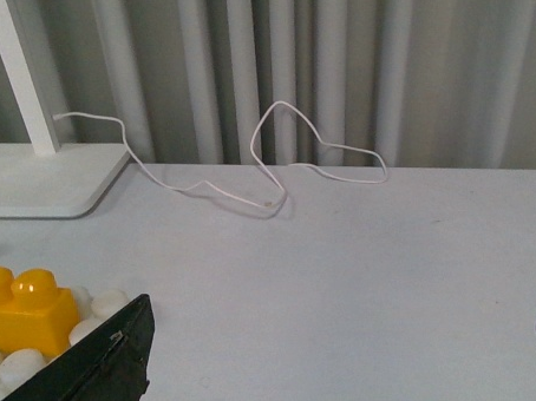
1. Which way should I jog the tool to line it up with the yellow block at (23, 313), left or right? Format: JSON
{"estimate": "left"}
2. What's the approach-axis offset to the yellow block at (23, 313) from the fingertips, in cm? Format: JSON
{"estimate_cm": 14.7}
